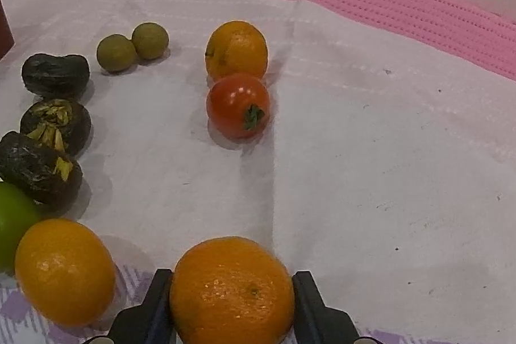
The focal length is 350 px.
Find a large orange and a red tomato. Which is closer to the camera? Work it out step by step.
Large orange: at (231, 292), depth ≈ 9.8 cm
Red tomato: at (237, 105), depth ≈ 15.4 cm
Compare the depths: 9.8 < 15.4
Answer: large orange
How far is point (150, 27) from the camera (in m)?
0.198
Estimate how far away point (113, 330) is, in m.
0.085
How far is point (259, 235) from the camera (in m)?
0.140
